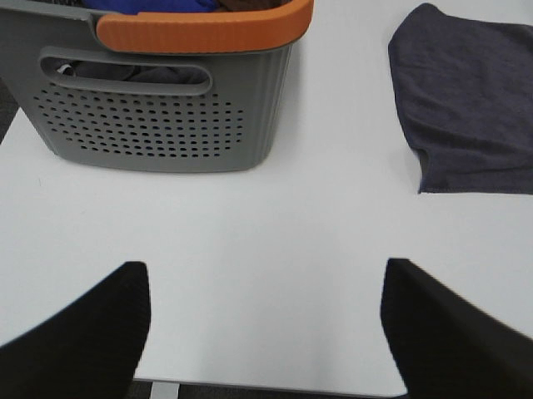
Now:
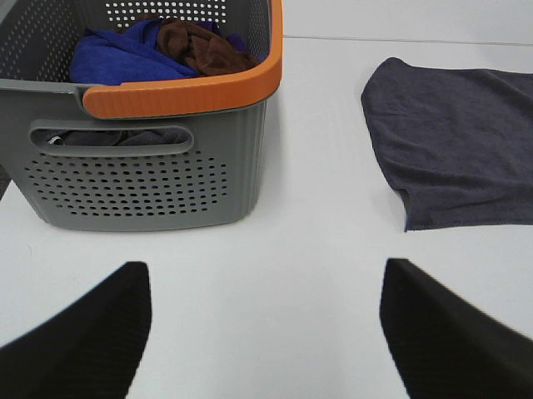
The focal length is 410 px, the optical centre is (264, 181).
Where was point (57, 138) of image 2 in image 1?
[68, 66]
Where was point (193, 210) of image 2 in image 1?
[205, 155]
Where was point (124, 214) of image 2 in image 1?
[135, 153]
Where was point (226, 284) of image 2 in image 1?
[233, 231]
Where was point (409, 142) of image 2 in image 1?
[434, 99]
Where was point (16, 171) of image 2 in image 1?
[25, 99]
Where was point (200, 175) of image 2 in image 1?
[215, 120]
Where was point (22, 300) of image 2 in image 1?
[30, 230]
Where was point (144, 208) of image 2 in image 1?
[156, 148]
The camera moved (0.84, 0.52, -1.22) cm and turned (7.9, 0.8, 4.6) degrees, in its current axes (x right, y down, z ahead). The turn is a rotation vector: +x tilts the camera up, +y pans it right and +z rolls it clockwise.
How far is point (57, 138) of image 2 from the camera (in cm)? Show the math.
Match in image 1: (68, 66)
Lens distortion: small
Corrected for the turn = (68, 66) rotated by (-7.9, -0.8, -4.6) degrees = (60, 140)
Disparity in x = 60 − 57 = 3 px, too small to triangulate
Estimated depth ≈ 42.7 cm
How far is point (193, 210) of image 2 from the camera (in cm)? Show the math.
Match in image 1: (205, 155)
Lens distortion: small
Corrected for the turn = (205, 155) rotated by (-7.9, -0.8, -4.6) degrees = (199, 217)
Disparity in y = 217 − 210 = 7 px, too small to triangulate
Estimated depth ≈ 40.6 cm
